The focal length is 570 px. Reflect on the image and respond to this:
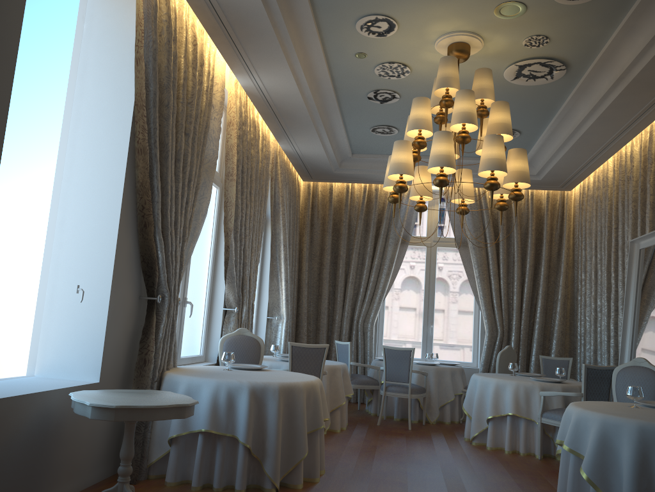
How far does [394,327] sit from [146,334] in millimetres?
12923

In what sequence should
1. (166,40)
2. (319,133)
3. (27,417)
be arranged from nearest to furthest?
(27,417)
(166,40)
(319,133)

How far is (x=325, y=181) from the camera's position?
1088cm

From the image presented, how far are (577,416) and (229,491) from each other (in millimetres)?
2701

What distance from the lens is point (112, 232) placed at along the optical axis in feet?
14.7

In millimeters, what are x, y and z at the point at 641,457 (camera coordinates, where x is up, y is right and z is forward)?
(-1392, 2070, 3735)

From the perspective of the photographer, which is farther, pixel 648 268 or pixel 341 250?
pixel 341 250

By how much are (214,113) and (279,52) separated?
40.3 inches

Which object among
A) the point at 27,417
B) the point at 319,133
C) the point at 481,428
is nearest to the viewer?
the point at 27,417

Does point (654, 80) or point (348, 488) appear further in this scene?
point (654, 80)

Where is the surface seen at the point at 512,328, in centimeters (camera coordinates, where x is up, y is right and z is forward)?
(-145, 326, 1002)

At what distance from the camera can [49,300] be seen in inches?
175

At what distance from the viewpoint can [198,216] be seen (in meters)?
5.83

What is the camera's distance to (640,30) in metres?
5.31

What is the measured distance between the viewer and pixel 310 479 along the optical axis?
15.7 feet

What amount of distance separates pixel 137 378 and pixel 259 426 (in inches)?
42.5

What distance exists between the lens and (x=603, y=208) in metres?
8.84

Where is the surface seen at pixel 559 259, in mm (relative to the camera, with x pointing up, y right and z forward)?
(-251, 4232, 10354)

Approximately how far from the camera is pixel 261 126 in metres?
8.17

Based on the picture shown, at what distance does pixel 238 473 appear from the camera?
4.35 meters

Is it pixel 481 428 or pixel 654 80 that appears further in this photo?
pixel 481 428

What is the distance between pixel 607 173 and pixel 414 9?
4991 mm

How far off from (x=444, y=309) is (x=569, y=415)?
12.7m
